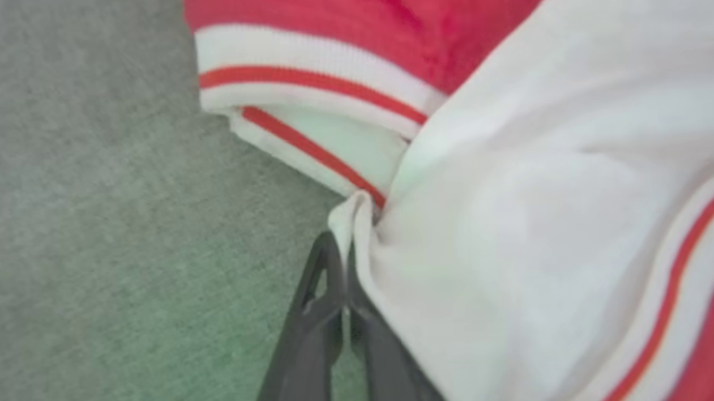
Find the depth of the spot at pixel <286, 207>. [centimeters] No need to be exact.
12 cm.
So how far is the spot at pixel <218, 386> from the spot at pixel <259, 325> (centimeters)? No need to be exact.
2 cm.
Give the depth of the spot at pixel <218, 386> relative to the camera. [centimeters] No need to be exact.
11 cm.
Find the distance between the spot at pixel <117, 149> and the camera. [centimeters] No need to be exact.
12 cm.
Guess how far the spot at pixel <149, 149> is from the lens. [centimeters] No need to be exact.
12 cm.
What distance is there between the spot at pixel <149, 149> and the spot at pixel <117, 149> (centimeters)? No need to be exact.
1 cm.
